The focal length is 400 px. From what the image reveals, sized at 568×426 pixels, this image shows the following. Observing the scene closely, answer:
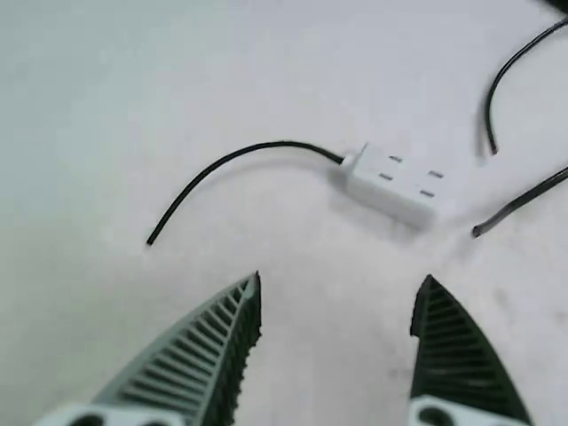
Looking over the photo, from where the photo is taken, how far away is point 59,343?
0.590 feet

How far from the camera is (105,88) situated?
0.753 feet

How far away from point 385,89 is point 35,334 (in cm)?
20.8

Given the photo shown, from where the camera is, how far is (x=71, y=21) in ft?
0.811

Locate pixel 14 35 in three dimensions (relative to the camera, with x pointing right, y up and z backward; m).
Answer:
(-0.159, 0.106, -0.246)

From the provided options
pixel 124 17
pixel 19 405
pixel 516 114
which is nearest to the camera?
pixel 19 405

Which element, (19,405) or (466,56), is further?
(466,56)

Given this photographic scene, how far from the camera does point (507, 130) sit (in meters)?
0.200

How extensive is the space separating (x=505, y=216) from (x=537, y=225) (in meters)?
0.014

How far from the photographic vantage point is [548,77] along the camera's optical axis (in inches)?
8.12

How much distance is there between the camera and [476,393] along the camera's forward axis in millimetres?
88

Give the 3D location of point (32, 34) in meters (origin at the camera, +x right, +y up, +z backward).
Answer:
(-0.147, 0.106, -0.245)

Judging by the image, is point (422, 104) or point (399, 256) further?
point (422, 104)

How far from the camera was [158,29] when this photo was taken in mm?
240

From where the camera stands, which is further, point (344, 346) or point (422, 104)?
point (422, 104)

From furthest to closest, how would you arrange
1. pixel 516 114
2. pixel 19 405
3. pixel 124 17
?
pixel 124 17, pixel 516 114, pixel 19 405

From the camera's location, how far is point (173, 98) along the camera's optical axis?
225 millimetres

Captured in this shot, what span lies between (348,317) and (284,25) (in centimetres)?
16.7

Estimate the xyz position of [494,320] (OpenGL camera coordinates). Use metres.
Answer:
(0.094, -0.048, -0.173)

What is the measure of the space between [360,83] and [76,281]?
0.175 metres

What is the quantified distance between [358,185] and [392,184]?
1.6 centimetres

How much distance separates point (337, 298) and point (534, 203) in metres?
0.103

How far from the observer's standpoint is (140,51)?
0.236 metres
